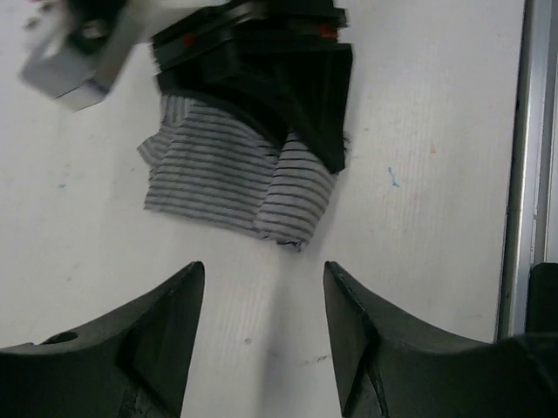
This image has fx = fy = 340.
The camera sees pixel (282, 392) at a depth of 24.3 cm.
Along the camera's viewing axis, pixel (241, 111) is 20.6 cm out.
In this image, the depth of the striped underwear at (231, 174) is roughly 25.8 cm.
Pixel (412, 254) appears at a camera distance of 24.6 cm.
